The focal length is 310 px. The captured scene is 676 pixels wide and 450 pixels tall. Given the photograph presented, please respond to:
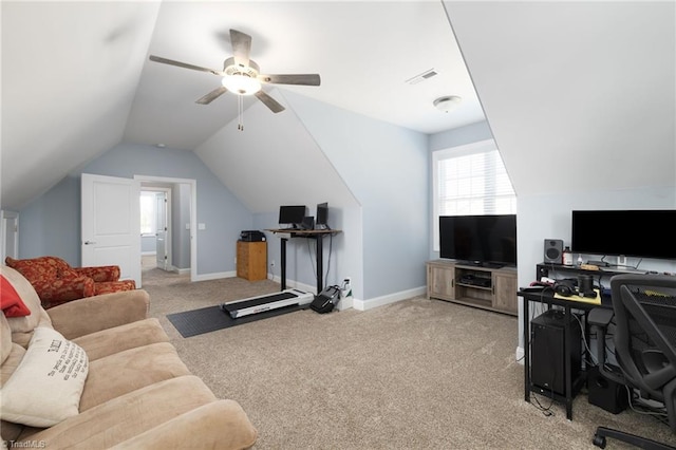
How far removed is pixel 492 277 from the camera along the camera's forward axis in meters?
4.09

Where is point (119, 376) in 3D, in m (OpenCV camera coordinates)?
(-1.08, 0.75, 1.52)

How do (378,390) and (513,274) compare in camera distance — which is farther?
(513,274)

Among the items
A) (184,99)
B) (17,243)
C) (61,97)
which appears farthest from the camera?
(17,243)

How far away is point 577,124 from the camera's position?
2117 mm

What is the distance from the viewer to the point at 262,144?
4.61 m

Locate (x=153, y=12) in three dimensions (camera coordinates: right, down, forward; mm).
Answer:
(-1246, -1439, 2070)

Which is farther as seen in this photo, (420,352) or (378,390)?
(420,352)

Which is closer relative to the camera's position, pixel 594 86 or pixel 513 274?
pixel 594 86

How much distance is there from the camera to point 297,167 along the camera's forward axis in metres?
4.54

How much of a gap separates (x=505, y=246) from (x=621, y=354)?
2747mm

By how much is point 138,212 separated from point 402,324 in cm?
491

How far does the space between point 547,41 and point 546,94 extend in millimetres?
379

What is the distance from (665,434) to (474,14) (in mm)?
2687

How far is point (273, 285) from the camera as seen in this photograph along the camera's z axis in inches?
233

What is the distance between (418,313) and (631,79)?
3.12m

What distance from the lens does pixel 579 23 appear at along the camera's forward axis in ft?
5.34

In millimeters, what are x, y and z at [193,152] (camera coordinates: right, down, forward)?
(-2999, -1505, 6371)

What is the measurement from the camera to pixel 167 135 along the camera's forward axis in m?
5.19

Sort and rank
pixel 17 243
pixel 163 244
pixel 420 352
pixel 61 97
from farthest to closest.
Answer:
pixel 163 244 > pixel 17 243 > pixel 420 352 > pixel 61 97

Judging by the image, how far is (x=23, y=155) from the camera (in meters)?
2.38

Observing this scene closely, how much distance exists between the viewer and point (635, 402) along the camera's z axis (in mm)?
2078

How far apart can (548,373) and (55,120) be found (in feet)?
13.1
